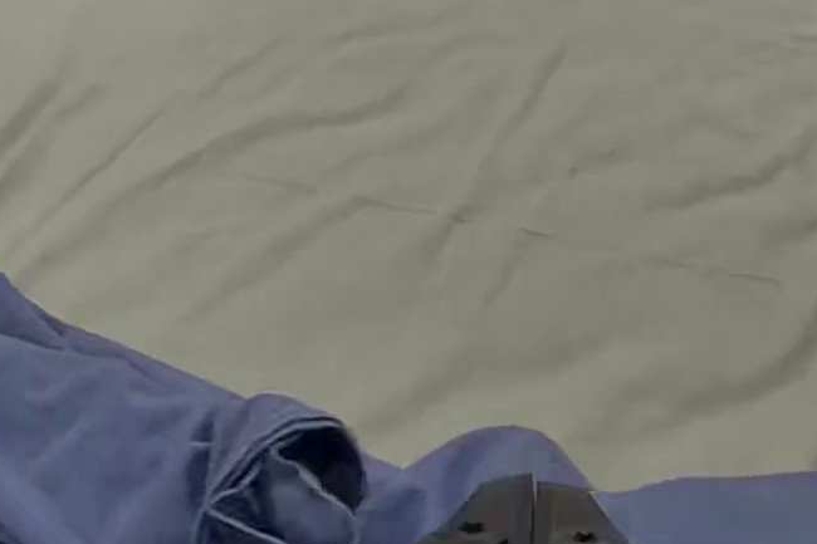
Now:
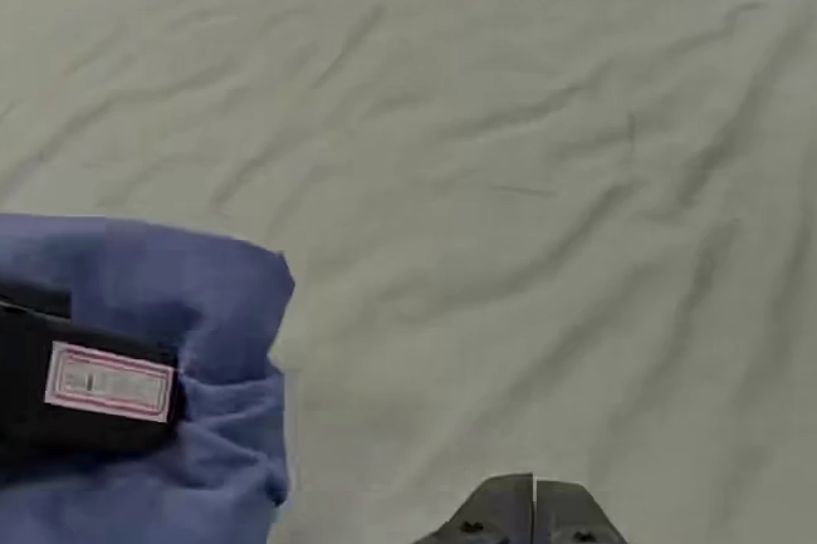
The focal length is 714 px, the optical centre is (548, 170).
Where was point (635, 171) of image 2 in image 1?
out of view
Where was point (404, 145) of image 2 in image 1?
[615, 210]
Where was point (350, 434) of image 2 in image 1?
hidden
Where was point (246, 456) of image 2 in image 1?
out of view
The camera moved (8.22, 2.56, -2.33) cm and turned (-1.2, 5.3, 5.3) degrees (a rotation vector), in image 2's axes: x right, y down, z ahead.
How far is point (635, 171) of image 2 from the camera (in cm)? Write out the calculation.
In image 1: out of view, so can't triangulate
Estimated depth ≈ 38.6 cm
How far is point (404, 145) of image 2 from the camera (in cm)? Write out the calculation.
In image 1: (615, 210)
Lens distortion: small
With the camera's turn undone = (615, 210) rotated by (1.2, -5.3, -5.3) degrees = (552, 192)
Disparity in x = 552 - 404 = 148 px
Pixels from centre = 552 - 548 = 4 px
Depth = (focal length * move right - pixels from centre * move ahead) / disparity = (714 * 8.22 - 4 * (-2.33)) / 148 = (5869.08 - (-9.32)) / 148 = 5878.4 / 148 = 39.7 cm
